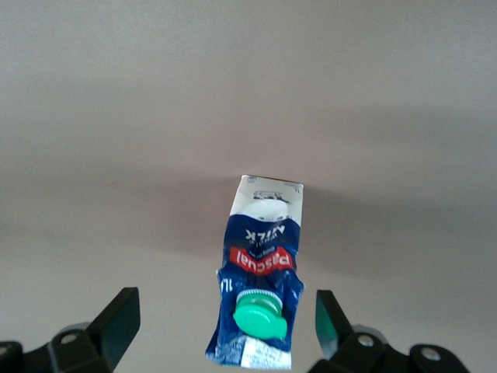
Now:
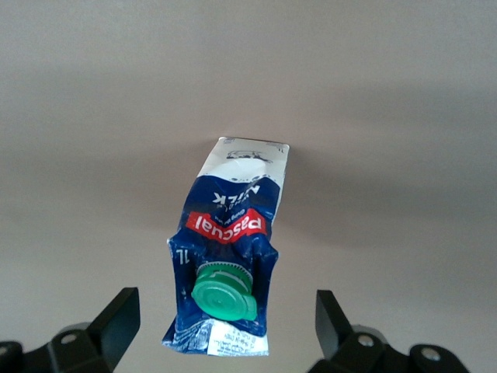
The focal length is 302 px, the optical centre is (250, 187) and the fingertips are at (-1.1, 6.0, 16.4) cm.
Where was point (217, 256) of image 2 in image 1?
[255, 286]
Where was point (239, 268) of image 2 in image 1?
[272, 296]
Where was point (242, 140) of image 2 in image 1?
[263, 179]
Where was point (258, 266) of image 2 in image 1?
[287, 294]
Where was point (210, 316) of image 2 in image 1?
[245, 334]
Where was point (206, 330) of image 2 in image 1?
[240, 345]
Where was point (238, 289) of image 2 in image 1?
[272, 313]
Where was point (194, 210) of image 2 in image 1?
[233, 245]
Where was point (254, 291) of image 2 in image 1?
[283, 315]
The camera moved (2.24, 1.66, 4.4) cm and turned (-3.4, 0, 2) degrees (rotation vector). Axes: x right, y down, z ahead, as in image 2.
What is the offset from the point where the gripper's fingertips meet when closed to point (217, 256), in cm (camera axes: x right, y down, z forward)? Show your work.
In image 1: (255, 286)
Lens distortion: small
Corrected for the turn = (255, 286) rotated by (3.4, 0, -2) degrees = (258, 266)
Disparity in x = 258 - 217 = 41 px
Pixels from centre = 258 - 250 = 8 px
Depth = (focal length × move right - pixels from centre × move ahead) / disparity = (302 × 2.24 - 8 × 4.4) / 41 = (676.48 - 35.2) / 41 = 641.28 / 41 = 15.6 cm
Right of the camera = (x - centre x) × depth / focal length = (217 - 250) × 15.6 / 302 = -1.7 cm
Down from the camera = (y - centre y) × depth / focal length = (256 - 187) × 15.6 / 302 = 3.6 cm
From the fingertips = (right, down, depth) - fingertips = (-1.7, 3.6, 15.6) - (-1.1, 6.0, 16.4) = (-0.6, -2.4, -0.8) cm
Between the fingers? no
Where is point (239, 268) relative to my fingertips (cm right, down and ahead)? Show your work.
In image 1: (272, 296)
Lens distortion: small
Corrected for the turn = (272, 296) rotated by (3.4, 0, -2) degrees = (275, 275)
Disparity in x = 275 - 239 = 36 px
Pixels from centre = 275 - 250 = 25 px
Depth = (focal length × move right - pixels from centre × move ahead) / disparity = (302 × 2.24 - 25 × 4.4) / 36 = (676.48 - 110) / 36 = 566.48 / 36 = 15.7 cm
Right of the camera = (x - centre x) × depth / focal length = (239 - 250) × 15.7 / 302 = -0.6 cm
Down from the camera = (y - centre y) × depth / focal length = (268 - 187) × 15.7 / 302 = 4.2 cm
From the fingertips = (right, down, depth) - fingertips = (-0.6, 4.2, 15.7) - (-1.1, 6.0, 16.4) = (0.5, -1.8, -0.7) cm
Between the fingers? no
